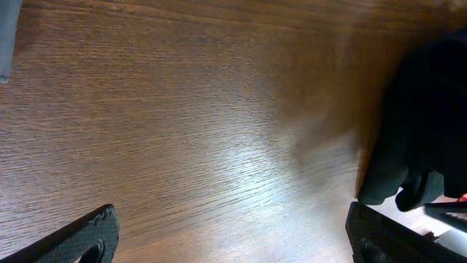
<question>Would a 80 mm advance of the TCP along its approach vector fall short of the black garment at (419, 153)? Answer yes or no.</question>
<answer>yes</answer>
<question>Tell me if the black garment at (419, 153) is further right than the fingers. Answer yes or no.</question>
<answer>yes</answer>
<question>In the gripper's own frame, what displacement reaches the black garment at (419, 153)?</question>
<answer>203 mm right, 62 mm down, 149 mm forward</answer>
